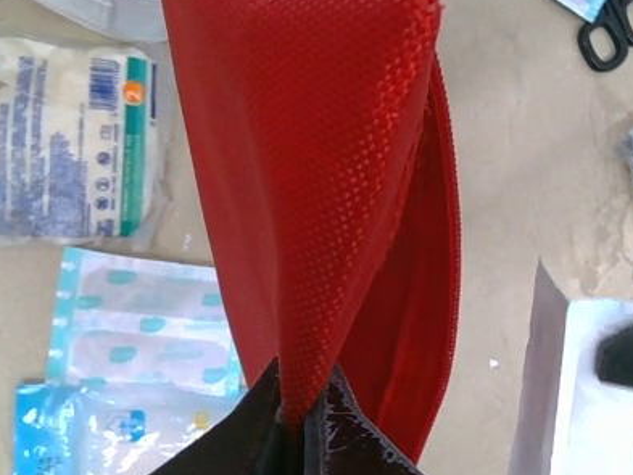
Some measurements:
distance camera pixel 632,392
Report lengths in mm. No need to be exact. 176 millimeters
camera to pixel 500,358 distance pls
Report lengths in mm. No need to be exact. 390 millimeters
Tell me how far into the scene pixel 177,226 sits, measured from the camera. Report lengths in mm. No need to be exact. 330 millimeters
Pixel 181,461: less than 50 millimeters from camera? No
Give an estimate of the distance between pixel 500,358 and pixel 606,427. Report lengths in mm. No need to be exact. 213 millimeters
